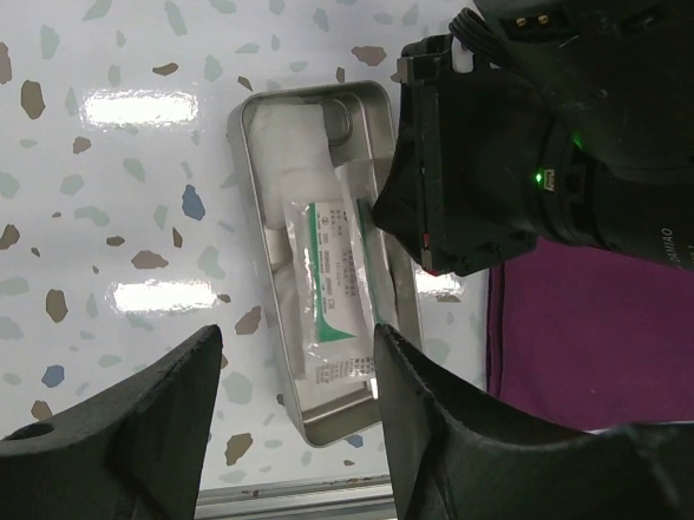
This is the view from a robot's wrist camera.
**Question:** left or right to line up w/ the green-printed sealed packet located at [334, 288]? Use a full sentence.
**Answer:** With the gripper as reference, the green-printed sealed packet located at [334, 288] sits to the right.

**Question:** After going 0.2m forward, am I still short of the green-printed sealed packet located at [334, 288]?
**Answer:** Nope

